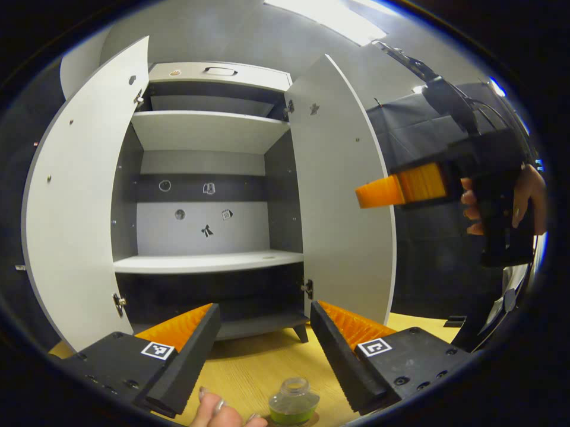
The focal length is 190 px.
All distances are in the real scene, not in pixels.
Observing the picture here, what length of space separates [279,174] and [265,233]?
269mm

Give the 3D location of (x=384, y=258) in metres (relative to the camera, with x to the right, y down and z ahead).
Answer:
(0.166, 0.083, 0.276)

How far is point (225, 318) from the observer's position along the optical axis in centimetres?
45.1

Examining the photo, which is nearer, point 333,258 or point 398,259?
point 333,258

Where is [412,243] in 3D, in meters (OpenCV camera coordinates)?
(0.779, 0.197, 0.947)

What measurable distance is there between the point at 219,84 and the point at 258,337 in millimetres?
962

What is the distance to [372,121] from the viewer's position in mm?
1118

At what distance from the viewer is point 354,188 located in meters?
0.34

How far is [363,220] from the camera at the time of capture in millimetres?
321

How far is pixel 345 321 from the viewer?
10.4 cm

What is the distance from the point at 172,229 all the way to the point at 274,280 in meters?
0.42

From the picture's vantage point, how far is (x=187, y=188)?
0.61 m

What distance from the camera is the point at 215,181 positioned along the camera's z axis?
0.66 meters

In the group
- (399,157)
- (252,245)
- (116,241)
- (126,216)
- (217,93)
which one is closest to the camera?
(116,241)

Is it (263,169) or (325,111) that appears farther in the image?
(263,169)

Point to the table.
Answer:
(252, 373)

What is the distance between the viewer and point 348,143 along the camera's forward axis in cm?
33.9

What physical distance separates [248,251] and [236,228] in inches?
4.22
